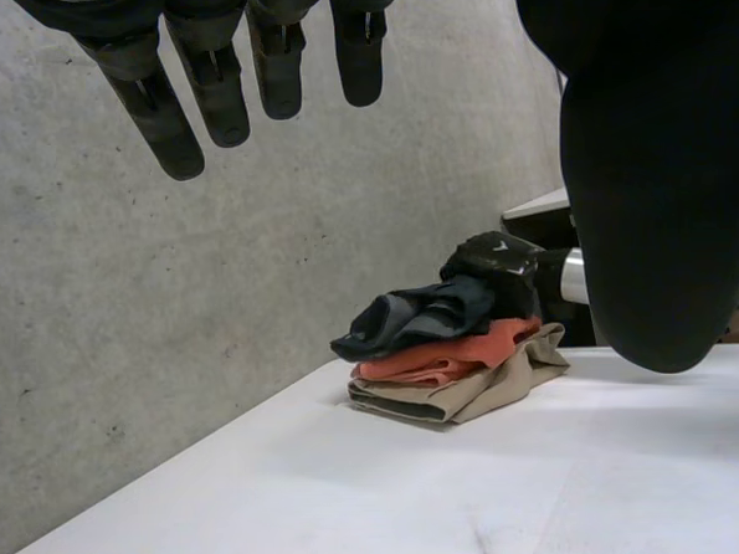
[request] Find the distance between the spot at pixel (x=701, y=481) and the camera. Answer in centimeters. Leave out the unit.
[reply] 36.6
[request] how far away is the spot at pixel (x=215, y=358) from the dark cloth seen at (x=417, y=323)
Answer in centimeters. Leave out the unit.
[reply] 37.0
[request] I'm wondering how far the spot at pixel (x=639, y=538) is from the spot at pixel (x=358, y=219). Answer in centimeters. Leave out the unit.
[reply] 86.0
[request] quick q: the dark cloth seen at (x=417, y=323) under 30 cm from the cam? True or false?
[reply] false
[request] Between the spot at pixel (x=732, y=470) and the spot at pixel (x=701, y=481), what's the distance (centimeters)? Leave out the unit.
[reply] 2.7
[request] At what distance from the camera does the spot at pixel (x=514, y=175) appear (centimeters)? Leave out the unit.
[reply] 187.0
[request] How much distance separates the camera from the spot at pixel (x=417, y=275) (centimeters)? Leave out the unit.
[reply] 126.8
